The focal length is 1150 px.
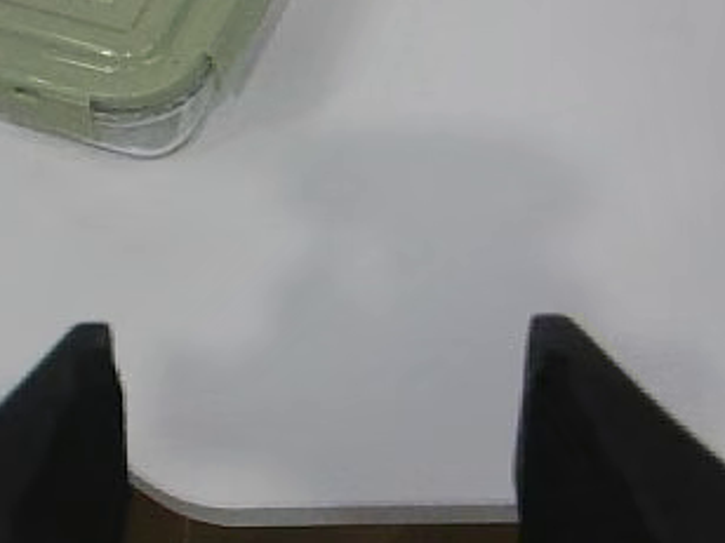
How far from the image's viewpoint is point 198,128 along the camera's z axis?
1.381 ft

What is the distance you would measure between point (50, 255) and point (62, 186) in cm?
2.8

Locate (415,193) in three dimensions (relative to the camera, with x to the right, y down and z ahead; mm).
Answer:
(19, -27, 406)

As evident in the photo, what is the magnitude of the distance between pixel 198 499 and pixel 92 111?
0.125 meters

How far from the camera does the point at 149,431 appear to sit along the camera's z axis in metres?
0.363

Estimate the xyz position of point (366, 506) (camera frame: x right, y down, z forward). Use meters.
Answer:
(0.001, 0.069, 0.353)

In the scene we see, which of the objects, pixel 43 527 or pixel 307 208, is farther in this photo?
pixel 307 208

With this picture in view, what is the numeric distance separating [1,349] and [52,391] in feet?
0.960

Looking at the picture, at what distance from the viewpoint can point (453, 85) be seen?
16.88 inches

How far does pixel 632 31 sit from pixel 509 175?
0.083 meters

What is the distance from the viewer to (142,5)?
374mm

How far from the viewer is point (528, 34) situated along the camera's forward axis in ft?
1.445

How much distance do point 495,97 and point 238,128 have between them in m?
0.096

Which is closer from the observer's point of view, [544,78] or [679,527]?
[679,527]

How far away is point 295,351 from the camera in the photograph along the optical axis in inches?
14.82

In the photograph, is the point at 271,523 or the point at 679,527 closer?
the point at 679,527

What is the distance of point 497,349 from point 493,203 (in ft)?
0.182

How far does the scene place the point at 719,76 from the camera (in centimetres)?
42.9

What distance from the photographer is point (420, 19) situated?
0.445 meters

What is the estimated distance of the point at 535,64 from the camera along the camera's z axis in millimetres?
433

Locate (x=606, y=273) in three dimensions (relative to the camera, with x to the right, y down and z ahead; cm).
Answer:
(8.1, 0.0, 38.9)
